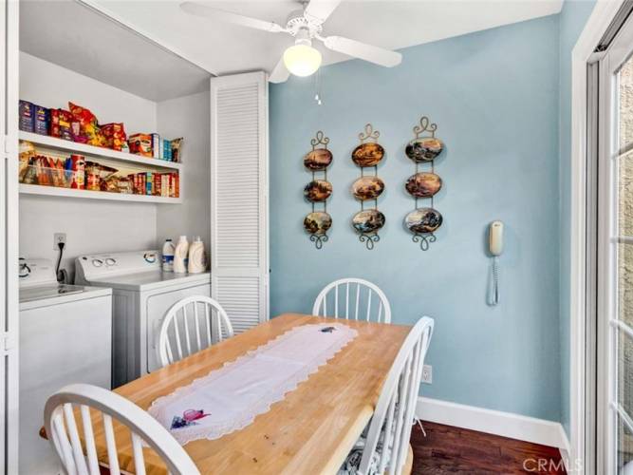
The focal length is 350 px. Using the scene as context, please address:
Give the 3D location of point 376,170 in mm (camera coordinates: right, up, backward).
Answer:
(420, 470, -2436)

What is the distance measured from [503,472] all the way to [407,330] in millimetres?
870

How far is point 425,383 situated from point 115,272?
2365mm

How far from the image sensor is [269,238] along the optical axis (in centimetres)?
283

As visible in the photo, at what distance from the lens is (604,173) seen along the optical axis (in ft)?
4.88

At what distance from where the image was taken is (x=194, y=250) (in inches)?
110

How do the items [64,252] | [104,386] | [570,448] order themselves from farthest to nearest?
[64,252] → [104,386] → [570,448]

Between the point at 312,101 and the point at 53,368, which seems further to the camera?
the point at 312,101

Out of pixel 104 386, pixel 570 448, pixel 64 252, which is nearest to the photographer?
pixel 570 448

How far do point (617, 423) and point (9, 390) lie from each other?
7.92ft

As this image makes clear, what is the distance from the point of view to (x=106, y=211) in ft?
9.24

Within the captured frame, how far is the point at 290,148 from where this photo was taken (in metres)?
2.75

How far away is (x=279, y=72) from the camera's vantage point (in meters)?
1.93

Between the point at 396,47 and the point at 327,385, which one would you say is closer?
the point at 327,385

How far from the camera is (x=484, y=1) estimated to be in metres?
1.88

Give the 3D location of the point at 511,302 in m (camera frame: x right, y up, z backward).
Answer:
(1.18, -0.39, -2.09)

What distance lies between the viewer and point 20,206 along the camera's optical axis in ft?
7.43

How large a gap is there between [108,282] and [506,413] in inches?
106

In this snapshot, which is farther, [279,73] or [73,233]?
[73,233]

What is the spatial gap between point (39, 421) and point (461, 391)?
94.6 inches

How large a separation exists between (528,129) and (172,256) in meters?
2.73

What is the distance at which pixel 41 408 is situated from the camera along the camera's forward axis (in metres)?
1.80

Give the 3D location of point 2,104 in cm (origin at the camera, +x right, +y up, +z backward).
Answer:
(-124, 52, -137)
